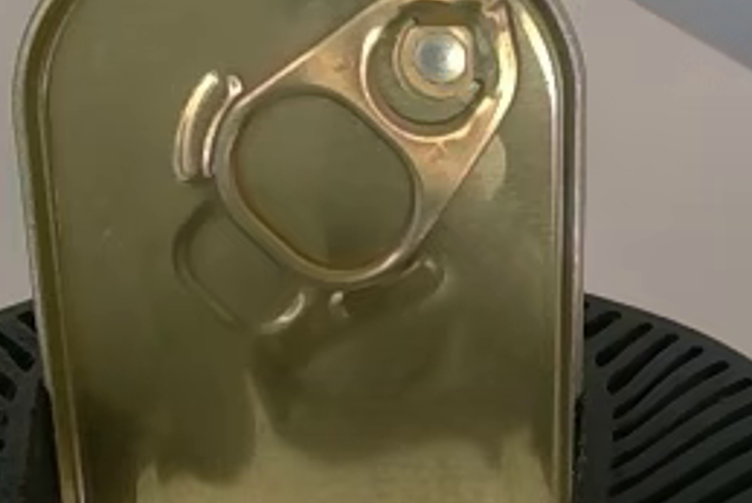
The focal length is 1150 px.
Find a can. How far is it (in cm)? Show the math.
Location: (300, 129)
Edges: (47, 370), (573, 370)
Size in pixels = 573 - 47 = 526 px
True size ≈ 4.8 cm
Depth = focal length × true size / size in pixels = 1150 × 4.8 / 526 = 10.5 cm
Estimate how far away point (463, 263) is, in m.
0.102
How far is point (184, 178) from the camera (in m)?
0.101
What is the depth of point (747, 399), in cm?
10.2
